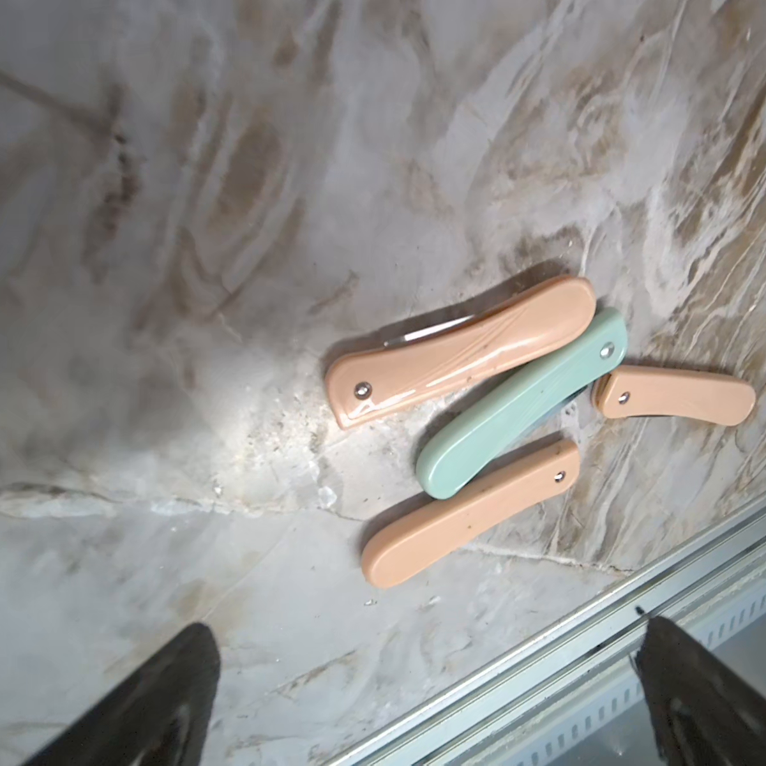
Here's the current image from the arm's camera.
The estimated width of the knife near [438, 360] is 0.021 meters.
